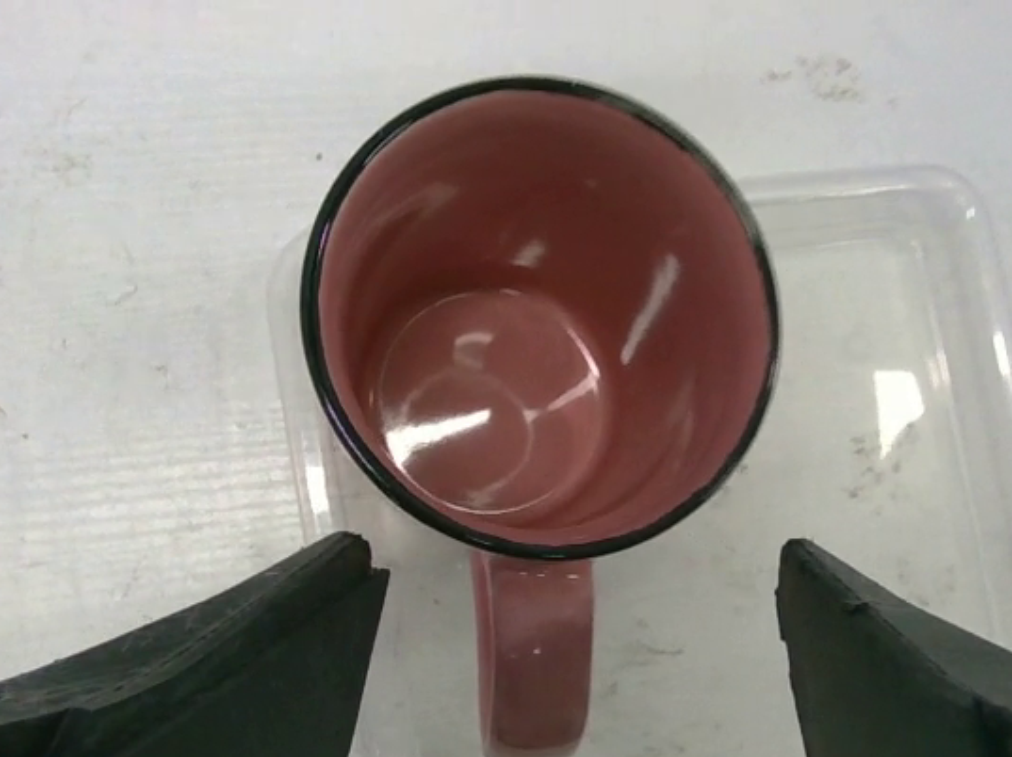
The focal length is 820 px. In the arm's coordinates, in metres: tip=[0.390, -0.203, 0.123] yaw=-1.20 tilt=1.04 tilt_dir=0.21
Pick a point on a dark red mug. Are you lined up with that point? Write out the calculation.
Dark red mug: at (539, 321)
Going straight down, the gripper lands at: (572, 554)
Gap right in the image: about 0.011 m (measured in the arm's xy plane; from this camera angle, the point appears left of the landing spot)
Gap up in the image: about 0.074 m
Image right, in the arm's axes = (cos(yaw), sin(yaw)) = (cos(-1.20), sin(-1.20)) = (0.362, -0.932)
Image up, in the arm's axes = (-sin(yaw), cos(yaw)) = (0.932, 0.362)
Move = gap right * image right + gap up * image up = 0.011 * (0.362, -0.932) + 0.074 * (0.932, 0.362) = (0.073, 0.017) m
New position = tip + move = (0.390, -0.203) + (0.073, 0.017) = (0.463, -0.186) m
Length of the move = sqrt(0.073^2 + 0.017^2) = 0.075 m
Lined up (within 0.02 m)? 0.075 >= 0.02, so no
